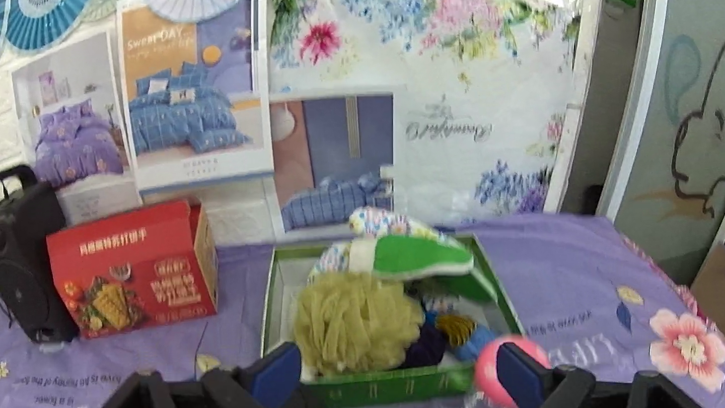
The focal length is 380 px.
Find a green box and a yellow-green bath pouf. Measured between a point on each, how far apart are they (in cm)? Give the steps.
Green box: at (393, 388), depth ≈ 35.8 cm
Yellow-green bath pouf: at (356, 320), depth ≈ 31.9 cm
Difference across the image ≈ 8.2 cm
Depth difference = 35.8 - 31.9 = 3.9 cm
Distance = √(difference across the image² + depth difference²) = √(8.2² + 3.9²) = 9.1 cm
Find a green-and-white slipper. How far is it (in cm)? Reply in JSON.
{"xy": [419, 257], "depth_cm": 39.1}
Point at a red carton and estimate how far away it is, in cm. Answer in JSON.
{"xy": [134, 275], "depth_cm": 37.5}
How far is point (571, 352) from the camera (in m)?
0.45
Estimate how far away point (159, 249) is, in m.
0.38
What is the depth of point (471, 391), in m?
0.32
